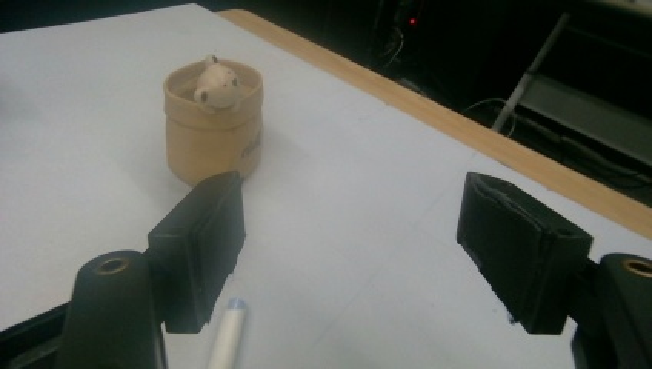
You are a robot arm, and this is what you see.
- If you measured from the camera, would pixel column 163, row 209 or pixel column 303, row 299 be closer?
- pixel column 303, row 299
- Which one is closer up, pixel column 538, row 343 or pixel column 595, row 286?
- pixel column 595, row 286
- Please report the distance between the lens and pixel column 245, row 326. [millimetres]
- 200 mm
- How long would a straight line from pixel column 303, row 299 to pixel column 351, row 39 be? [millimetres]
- 1487 mm
